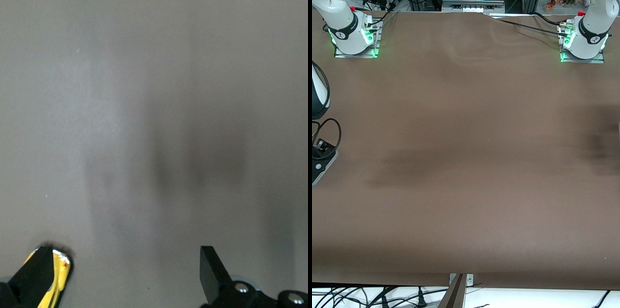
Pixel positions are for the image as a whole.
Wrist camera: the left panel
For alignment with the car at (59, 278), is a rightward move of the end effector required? No
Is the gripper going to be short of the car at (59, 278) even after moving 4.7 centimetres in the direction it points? Yes
